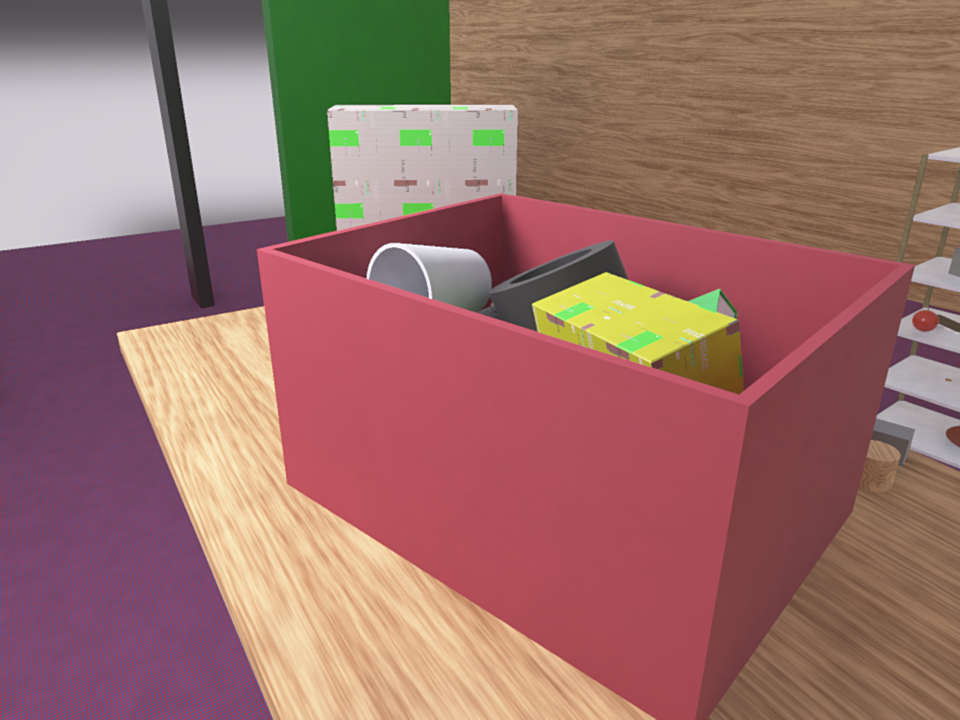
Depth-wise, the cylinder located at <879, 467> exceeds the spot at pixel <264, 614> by 12.9 centimeters.
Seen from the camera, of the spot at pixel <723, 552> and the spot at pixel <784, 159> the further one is the spot at pixel <784, 159>.
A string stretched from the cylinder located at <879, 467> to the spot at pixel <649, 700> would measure 34.5 centimeters.
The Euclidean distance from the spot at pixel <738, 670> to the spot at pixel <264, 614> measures 32.2 centimeters.
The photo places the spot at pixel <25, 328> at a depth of 313.8 centimeters.
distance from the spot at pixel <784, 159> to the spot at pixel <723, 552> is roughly 389.7 centimeters
